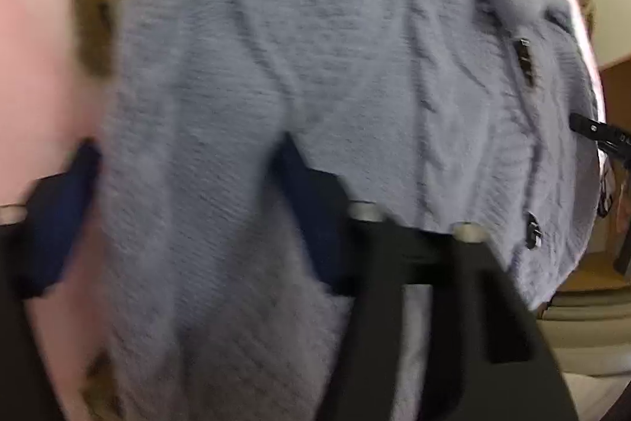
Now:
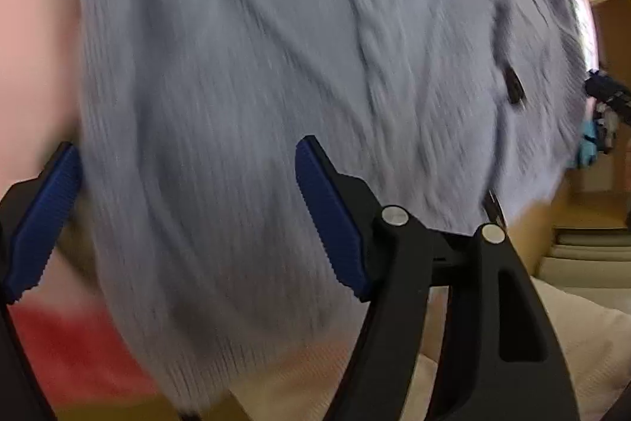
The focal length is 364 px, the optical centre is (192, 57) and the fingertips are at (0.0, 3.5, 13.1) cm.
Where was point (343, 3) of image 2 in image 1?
[411, 182]
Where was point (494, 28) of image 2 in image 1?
[528, 175]
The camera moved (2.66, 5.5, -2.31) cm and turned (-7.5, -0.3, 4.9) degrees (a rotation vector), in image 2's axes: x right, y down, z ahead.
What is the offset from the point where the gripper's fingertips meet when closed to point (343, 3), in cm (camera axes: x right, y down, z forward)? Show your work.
Match in image 1: (411, 182)
Lens distortion: too large to triangulate
Depth by eye ~ 15.2 cm
Right of the camera ~ 6.8 cm
Down from the camera ~ -2.4 cm
Offset = (right, down, depth) - fingertips = (6.8, -2.4, 15.2) - (0.0, 3.5, 13.1) = (6.8, -5.9, 2.1) cm
Between the fingers? no
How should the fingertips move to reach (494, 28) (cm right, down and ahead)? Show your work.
Match in image 1: (528, 175)
Lens distortion: too large to triangulate
Depth by eye ~ 17.6 cm
Right of the camera ~ 19.8 cm
Down from the camera ~ -1.9 cm
Offset = (right, down, depth) - fingertips = (19.8, -1.9, 17.6) - (0.0, 3.5, 13.1) = (19.8, -5.4, 4.5) cm
Between the fingers? no
